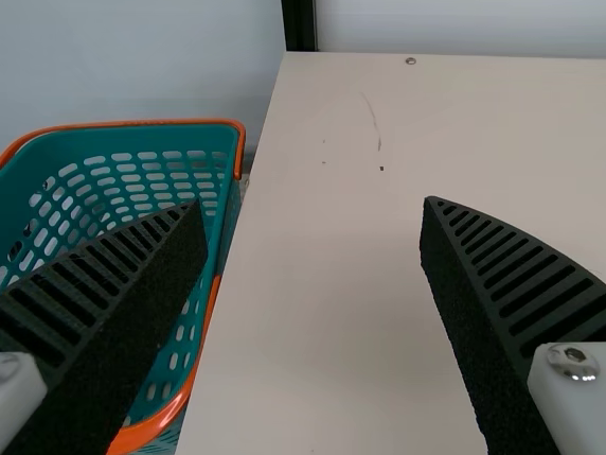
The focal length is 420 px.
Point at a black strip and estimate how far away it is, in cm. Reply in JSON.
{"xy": [302, 33], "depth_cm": 54.8}
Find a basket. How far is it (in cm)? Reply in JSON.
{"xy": [76, 181], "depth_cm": 55.2}
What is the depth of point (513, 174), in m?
0.404
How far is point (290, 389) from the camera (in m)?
0.273
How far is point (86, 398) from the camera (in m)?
0.077
